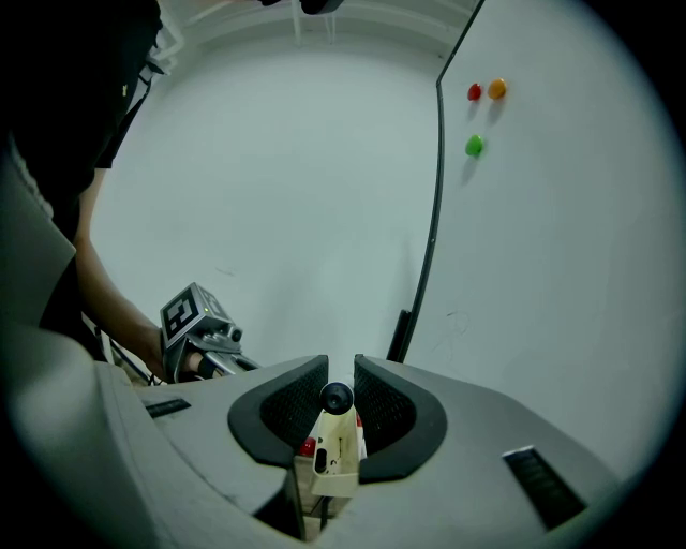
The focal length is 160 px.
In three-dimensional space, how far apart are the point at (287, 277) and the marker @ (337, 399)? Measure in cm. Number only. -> 59.9
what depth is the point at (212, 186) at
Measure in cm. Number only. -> 62.1
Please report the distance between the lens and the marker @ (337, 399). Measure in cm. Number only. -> 8.6
